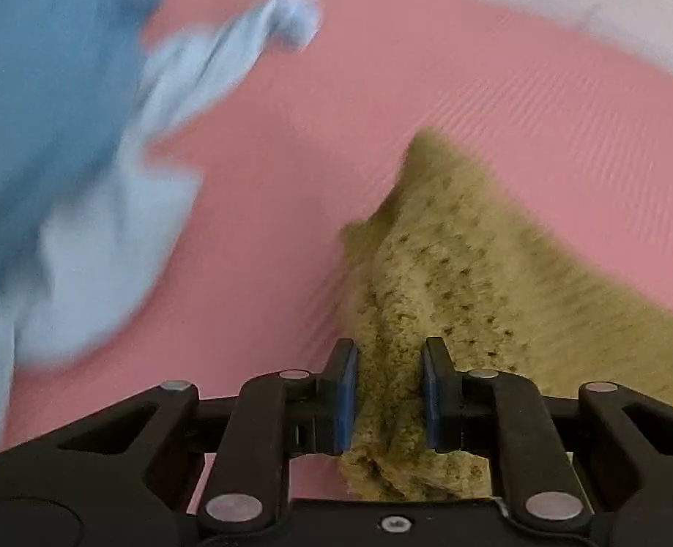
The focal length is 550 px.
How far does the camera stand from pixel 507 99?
18.92 inches

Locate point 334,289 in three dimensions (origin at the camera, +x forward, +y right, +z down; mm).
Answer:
(308, -1, 9)

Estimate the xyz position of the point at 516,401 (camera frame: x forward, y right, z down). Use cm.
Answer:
(9.4, 3.2, 2.4)

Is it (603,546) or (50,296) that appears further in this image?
(50,296)

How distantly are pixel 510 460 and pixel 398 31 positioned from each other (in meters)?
0.56

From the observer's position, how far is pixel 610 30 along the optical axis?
0.62 metres

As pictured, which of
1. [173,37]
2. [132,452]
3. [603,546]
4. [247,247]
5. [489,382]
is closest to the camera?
[603,546]

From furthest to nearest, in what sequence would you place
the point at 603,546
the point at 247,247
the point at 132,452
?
the point at 247,247 > the point at 132,452 > the point at 603,546

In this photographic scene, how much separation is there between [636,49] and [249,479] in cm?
75.5

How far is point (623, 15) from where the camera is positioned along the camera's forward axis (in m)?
0.60

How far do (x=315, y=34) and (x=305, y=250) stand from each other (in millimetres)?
294

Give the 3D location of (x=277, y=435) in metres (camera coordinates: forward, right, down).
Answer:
(0.085, -0.010, 0.026)

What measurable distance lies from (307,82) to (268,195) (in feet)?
0.50

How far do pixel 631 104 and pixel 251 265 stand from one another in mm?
467

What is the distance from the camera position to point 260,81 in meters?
0.45

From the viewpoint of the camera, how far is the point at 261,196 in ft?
1.15

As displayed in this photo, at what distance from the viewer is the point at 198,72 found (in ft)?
1.43

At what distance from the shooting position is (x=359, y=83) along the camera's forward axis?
1.518 feet

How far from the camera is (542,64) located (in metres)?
0.55

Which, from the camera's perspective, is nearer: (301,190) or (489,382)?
(489,382)

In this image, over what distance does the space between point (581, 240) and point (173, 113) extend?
312 millimetres

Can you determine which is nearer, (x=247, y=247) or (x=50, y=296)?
(x=50, y=296)

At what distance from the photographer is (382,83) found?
46.8 cm
